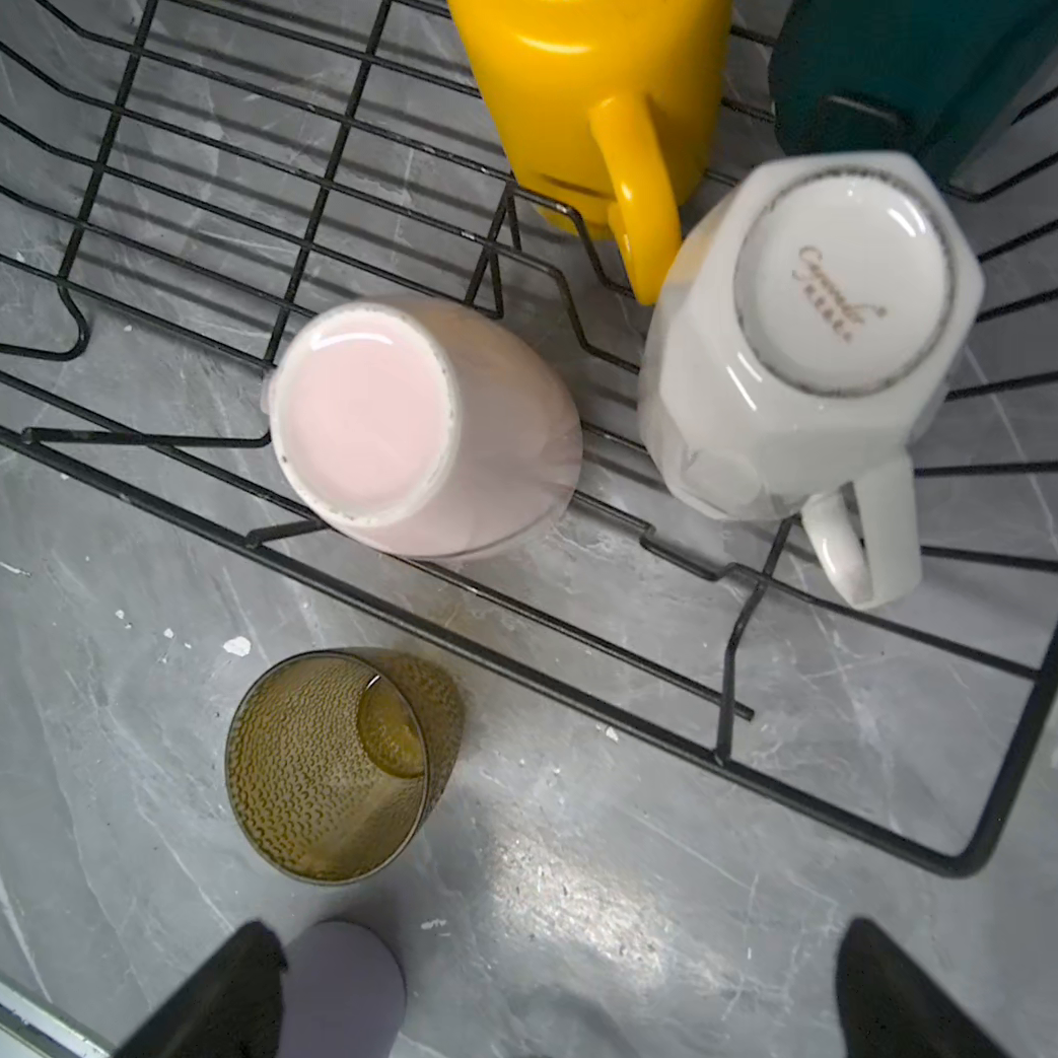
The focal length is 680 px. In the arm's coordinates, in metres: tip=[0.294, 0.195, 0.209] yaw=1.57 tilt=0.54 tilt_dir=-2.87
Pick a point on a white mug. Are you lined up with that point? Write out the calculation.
White mug: pixel (821, 296)
Going straight down, the gripper lands at: (615, 724)
Gap right in the picture: about 0.051 m
Gap up in the picture: about 0.108 m
Picture right, in the arm's axes = (cos(yaw), sin(yaw)) = (cos(1.57), sin(1.57)) = (0.001, 1.000)
Picture up, in the arm's axes = (-sin(yaw), cos(yaw)) = (-1.000, 0.001)
Move = gap right * picture right + gap up * picture up = 0.051 * (0.001, 1.000) + 0.108 * (-1.000, 0.001) = (-0.108, 0.051) m
Target = tip + move = (0.294, 0.195) + (-0.108, 0.051) = (0.186, 0.246) m
Length of the move = sqrt((-0.108)^2 + 0.051^2) = 0.119 m
Lined up (within 0.02 m)? 0.119 >= 0.02, so no
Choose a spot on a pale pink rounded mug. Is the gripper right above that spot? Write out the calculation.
Pale pink rounded mug: pixel (421, 415)
Going straight down, the gripper lands at: (615, 724)
Gap right in the picture: about -0.041 m
Gap up in the picture: about 0.090 m
Picture right, in the arm's axes = (cos(yaw), sin(yaw)) = (cos(1.57), sin(1.57)) = (0.001, 1.000)
Picture up, in the arm's axes = (-sin(yaw), cos(yaw)) = (-1.000, 0.001)
Move = gap right * picture right + gap up * picture up = -0.041 * (0.001, 1.000) + 0.090 * (-1.000, 0.001) = (-0.090, -0.041) m
Target = tip + move = (0.294, 0.195) + (-0.090, -0.041) = (0.204, 0.154) m
Length of the move = sqrt((-0.090)^2 + (-0.041)^2) = 0.099 m
Lined up (within 0.02 m)? 0.099 >= 0.02, so no
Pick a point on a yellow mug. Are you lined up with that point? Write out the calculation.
Yellow mug: pixel (597, 60)
Going straight down, the gripper lands at: (615, 724)
Gap right in the picture: about 0.002 m
Gap up in the picture: about 0.175 m
Picture right, in the arm's axes = (cos(yaw), sin(yaw)) = (cos(1.57), sin(1.57)) = (0.001, 1.000)
Picture up, in the arm's axes = (-sin(yaw), cos(yaw)) = (-1.000, 0.001)
Move = gap right * picture right + gap up * picture up = 0.002 * (0.001, 1.000) + 0.175 * (-1.000, 0.001) = (-0.175, 0.002) m
Target = tip + move = (0.294, 0.195) + (-0.175, 0.002) = (0.119, 0.197) m
Length of the move = sqrt((-0.175)^2 + 0.002^2) = 0.175 m
Lined up (within 0.02 m)? 0.175 >= 0.02, so no
